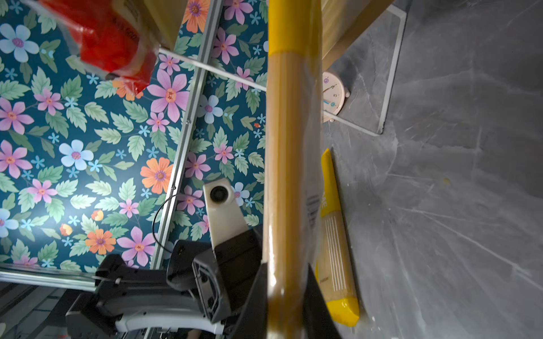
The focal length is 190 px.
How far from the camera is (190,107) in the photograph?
0.596 metres

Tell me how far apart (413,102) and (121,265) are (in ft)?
1.790

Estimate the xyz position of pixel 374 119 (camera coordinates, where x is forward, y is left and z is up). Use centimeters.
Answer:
(33.9, -16.0, 7.3)

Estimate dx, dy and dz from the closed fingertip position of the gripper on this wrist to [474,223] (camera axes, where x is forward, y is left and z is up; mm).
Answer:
(76, -172, 0)

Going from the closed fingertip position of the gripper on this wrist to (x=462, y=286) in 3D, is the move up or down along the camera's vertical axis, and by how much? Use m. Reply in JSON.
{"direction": "down", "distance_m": 0.052}

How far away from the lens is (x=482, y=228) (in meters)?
0.164

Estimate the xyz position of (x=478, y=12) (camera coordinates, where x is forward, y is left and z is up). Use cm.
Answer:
(21.3, -21.9, 16.0)

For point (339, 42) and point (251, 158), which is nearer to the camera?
point (339, 42)

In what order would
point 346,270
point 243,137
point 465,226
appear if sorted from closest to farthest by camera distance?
point 465,226
point 346,270
point 243,137

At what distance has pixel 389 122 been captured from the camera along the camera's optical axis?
30.3cm

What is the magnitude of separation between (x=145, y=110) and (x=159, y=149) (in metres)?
0.120

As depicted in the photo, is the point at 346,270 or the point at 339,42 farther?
the point at 346,270

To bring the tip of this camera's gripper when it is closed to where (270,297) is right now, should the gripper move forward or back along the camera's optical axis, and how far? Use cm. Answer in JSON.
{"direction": "back", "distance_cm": 3.2}

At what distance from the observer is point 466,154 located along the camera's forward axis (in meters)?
0.190

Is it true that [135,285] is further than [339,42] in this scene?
Yes

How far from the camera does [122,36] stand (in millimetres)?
165

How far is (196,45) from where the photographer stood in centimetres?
59.7

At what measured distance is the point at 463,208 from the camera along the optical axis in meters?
0.181

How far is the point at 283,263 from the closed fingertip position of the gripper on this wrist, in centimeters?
3.9

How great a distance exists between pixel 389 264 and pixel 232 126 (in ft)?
1.908

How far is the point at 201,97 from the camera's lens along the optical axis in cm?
62.7

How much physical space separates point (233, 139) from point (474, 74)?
1.995 ft

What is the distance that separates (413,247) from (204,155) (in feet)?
2.062

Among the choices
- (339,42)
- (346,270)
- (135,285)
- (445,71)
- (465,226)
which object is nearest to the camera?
(339,42)

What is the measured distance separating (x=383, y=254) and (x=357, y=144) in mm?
187

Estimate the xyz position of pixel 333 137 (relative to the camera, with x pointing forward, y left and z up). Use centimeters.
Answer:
(46.9, -12.3, 6.1)

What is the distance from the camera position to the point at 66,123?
1.870ft
